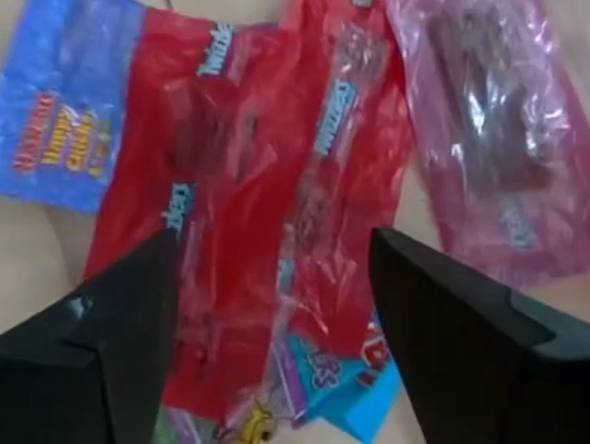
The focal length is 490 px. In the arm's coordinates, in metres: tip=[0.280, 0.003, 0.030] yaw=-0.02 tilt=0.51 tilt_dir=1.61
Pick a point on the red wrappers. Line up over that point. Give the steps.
Red wrappers: pixel (244, 206)
Where the gripper would land: (284, 253)
Gap right in the image: about -0.011 m
Gap up in the image: about 0.013 m
Image right, in the arm's axes = (cos(yaw), sin(yaw)) = (cos(-0.02), sin(-0.02)) = (1.000, -0.020)
Image up, in the arm's axes = (-sin(yaw), cos(yaw)) = (0.020, 1.000)
Move = gap right * image right + gap up * image up = -0.011 * (1.000, -0.020) + 0.013 * (0.020, 1.000) = (-0.011, 0.013) m
Target = tip + move = (0.280, 0.003) + (-0.011, 0.013) = (0.269, 0.016) m
Distance to move = sqrt((-0.011)^2 + 0.013^2) = 0.017 m
Already lined up (within 0.02 m)? 0.017 < 0.02, so yes
